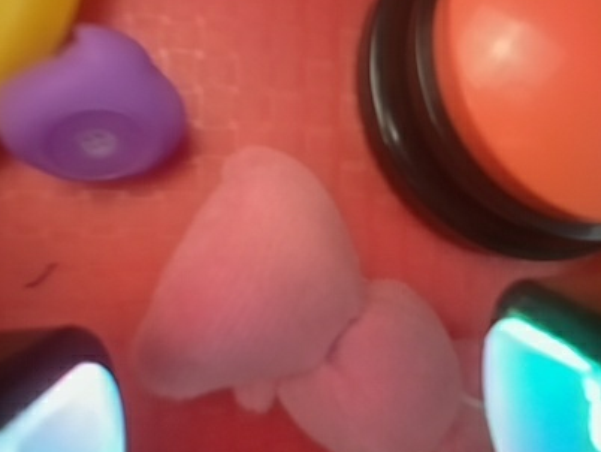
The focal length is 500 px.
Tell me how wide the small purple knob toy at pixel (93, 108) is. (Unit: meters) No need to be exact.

Roughly 0.03 meters.

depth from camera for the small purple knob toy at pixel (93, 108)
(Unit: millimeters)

86 millimeters or so.

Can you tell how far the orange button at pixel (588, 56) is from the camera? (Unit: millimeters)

About 93 millimeters from the camera.

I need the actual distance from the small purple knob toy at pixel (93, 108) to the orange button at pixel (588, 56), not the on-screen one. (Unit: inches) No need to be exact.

About 4 inches, straight-line.

